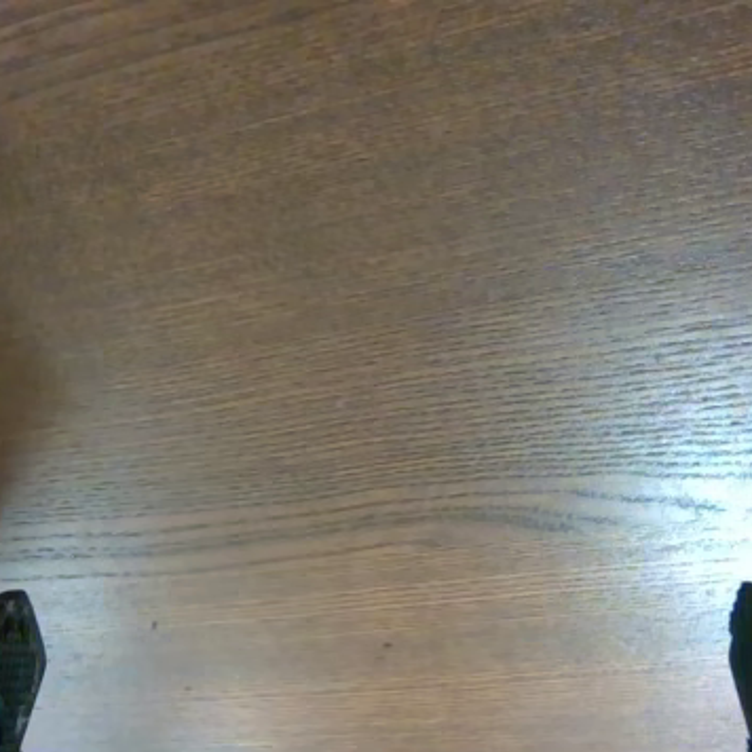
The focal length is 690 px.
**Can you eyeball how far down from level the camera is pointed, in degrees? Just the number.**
62

